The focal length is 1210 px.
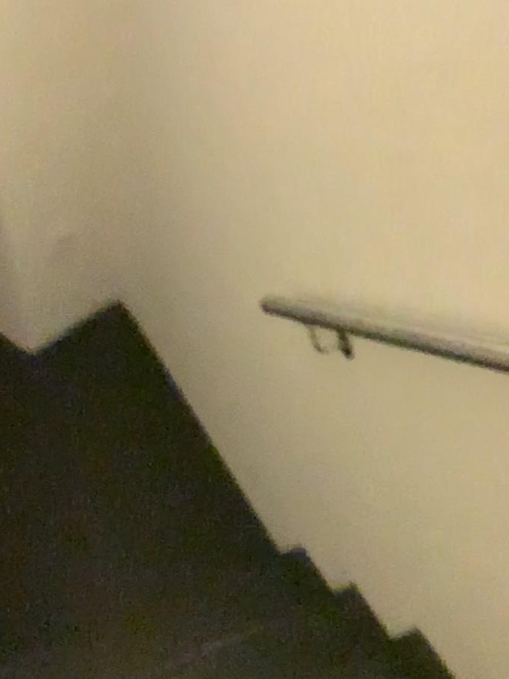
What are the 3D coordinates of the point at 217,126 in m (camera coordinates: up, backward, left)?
(0.49, -2.78, 0.08)

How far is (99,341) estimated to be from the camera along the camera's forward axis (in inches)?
159

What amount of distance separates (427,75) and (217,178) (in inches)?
44.1

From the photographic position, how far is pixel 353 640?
2.74 meters

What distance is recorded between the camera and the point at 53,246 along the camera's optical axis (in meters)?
3.77

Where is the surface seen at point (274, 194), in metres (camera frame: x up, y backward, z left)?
(0.31, -2.58, -0.04)

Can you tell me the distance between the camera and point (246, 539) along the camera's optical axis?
3.38 meters

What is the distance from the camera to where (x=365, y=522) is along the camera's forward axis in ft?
8.81

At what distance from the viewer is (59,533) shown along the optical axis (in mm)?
3446

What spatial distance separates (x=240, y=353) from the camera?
314 cm

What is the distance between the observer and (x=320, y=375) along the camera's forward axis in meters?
2.66

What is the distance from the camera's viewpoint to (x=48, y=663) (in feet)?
9.78

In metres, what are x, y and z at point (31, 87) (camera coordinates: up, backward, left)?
(0.71, -3.44, 0.63)
